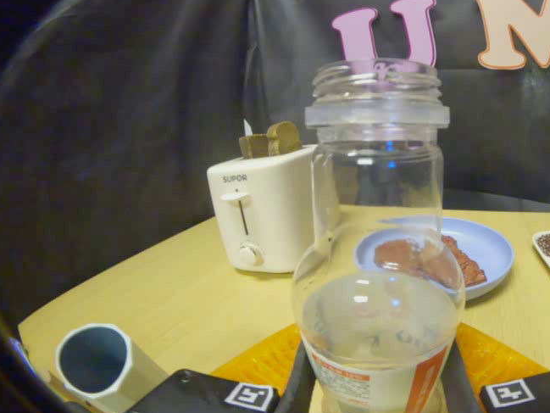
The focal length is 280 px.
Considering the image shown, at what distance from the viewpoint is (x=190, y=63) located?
77.2 cm

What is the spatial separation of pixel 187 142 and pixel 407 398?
0.87 metres

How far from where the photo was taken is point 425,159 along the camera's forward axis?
6.9 cm

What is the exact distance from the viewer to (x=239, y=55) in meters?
0.91

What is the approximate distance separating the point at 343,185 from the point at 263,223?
0.31m

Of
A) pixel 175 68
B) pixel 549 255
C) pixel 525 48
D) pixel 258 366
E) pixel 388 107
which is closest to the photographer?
pixel 388 107

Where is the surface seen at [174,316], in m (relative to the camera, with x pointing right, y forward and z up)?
(-0.159, 0.351, -0.169)

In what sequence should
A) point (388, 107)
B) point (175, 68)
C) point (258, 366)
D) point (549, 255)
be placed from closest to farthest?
point (388, 107), point (258, 366), point (549, 255), point (175, 68)

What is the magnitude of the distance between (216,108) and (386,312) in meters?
0.94

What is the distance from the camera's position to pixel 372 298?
7.5 cm

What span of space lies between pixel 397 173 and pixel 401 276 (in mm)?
36

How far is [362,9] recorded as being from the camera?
0.61 m

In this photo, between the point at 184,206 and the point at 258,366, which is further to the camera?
the point at 184,206

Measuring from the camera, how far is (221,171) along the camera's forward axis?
15.24 inches

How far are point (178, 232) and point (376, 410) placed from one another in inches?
31.17

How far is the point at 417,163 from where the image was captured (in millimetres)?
69

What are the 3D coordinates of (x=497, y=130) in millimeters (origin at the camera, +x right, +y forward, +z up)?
(515, 490, 227)

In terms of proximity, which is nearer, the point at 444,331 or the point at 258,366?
the point at 444,331

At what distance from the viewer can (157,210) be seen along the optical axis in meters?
0.75

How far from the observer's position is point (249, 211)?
1.254ft

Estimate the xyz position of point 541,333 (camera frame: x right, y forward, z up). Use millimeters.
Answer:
(228, 140, -143)

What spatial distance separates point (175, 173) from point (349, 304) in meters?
0.80

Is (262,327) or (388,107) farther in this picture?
(262,327)
